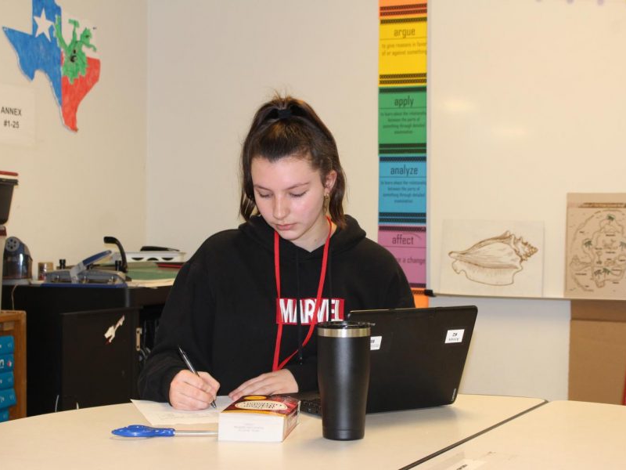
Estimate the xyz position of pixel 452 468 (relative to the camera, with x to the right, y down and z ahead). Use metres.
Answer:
(0.20, 0.33, 1.13)

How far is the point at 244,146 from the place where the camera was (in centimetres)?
180

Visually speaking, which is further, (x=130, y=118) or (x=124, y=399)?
(x=130, y=118)

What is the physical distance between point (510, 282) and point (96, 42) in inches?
82.2

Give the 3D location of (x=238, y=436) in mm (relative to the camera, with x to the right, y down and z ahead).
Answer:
(-118, 318, 1246)

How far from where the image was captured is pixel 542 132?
3.13 metres

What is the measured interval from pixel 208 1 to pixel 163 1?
0.24 meters

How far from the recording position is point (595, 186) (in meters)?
3.06

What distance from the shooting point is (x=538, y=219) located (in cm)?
315

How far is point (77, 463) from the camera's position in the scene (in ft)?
3.71

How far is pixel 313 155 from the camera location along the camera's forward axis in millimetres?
1737

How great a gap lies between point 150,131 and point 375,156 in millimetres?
1171

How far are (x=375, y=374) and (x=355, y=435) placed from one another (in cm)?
15

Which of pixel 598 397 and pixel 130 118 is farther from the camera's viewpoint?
pixel 130 118

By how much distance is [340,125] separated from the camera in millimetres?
3529

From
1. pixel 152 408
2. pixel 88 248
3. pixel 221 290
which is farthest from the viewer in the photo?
pixel 88 248

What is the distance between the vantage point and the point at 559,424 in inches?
55.4

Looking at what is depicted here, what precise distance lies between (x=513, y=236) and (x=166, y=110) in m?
1.79

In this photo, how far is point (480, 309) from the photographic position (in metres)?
3.28

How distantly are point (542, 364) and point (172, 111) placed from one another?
2080 mm

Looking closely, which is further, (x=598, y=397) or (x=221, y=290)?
(x=598, y=397)

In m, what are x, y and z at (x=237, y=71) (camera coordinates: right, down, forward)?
(-0.36, -0.77, 3.73)

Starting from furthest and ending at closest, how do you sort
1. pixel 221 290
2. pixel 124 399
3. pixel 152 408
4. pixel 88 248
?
pixel 88 248 → pixel 124 399 → pixel 221 290 → pixel 152 408
